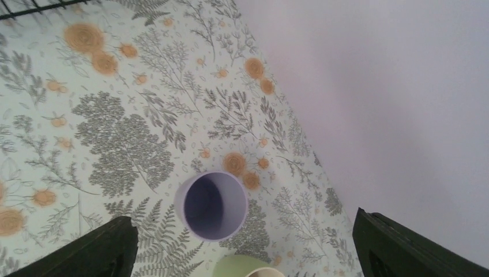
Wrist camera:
The cylindrical lavender cup at x=211, y=199 sits 28.4 cm from the gripper's fingertips.
Ignoring sideways offset, the light green cup at x=236, y=265 is ahead of the fingertips along the gripper's axis by 16.9 cm.
The side-to-side move that centers the gripper on the light green cup at x=236, y=265 is 1.9 cm left.
